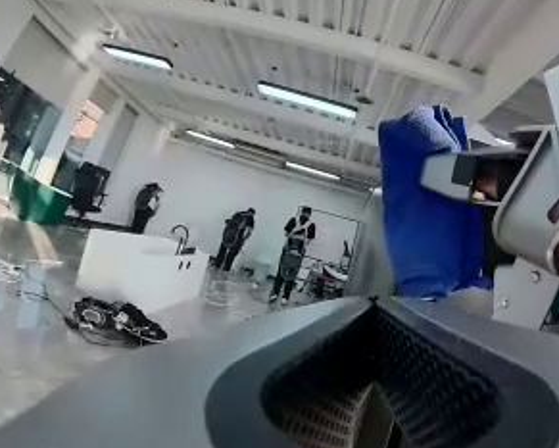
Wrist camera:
further back: the spot at pixel [168, 174] or the spot at pixel [423, 204]: The spot at pixel [168, 174]
further back: the spot at pixel [331, 45] or the spot at pixel [241, 270]: The spot at pixel [241, 270]
further back: the spot at pixel [375, 31] or the spot at pixel [168, 143]: The spot at pixel [168, 143]
the spot at pixel [333, 118] depth (from camera): 412 cm
the spot at pixel [331, 45]–the spot at pixel [168, 143] distance: 424 cm
straight-line distance the spot at pixel [423, 204] to the spot at pixel [241, 270]: 539 cm
the spot at pixel [168, 174] / the spot at pixel [375, 31] distance: 461 cm
